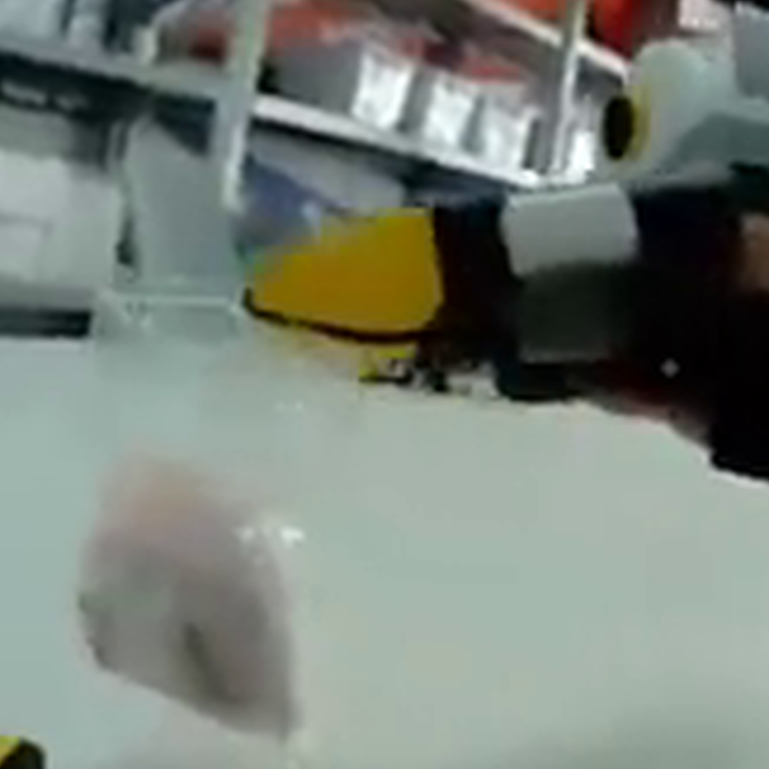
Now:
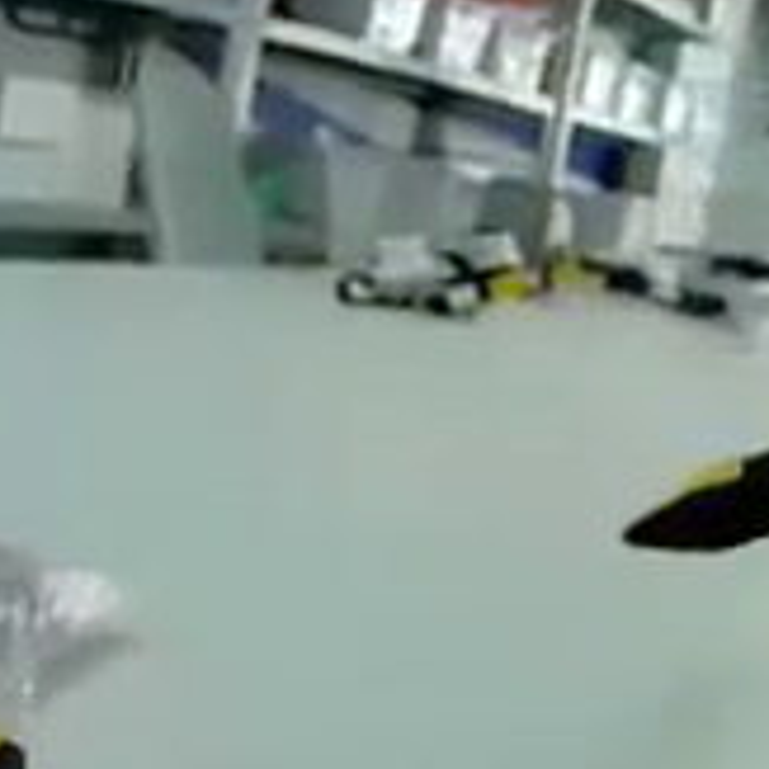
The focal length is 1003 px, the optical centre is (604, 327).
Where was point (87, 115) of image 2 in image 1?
[75, 191]
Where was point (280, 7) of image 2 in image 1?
[266, 82]
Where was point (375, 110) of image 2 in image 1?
[360, 186]
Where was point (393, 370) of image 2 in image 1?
[399, 447]
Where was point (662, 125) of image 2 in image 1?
hidden
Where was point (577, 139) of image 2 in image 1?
hidden
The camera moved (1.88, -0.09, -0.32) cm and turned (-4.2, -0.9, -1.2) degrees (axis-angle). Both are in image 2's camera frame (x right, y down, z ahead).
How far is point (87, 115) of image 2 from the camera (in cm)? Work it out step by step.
In image 1: (75, 191)
Lens distortion: too large to triangulate
Estimated depth ≈ 227.9 cm
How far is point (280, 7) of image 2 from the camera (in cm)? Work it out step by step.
In image 1: (266, 82)
Lens distortion: too large to triangulate
Estimated depth ≈ 311.3 cm
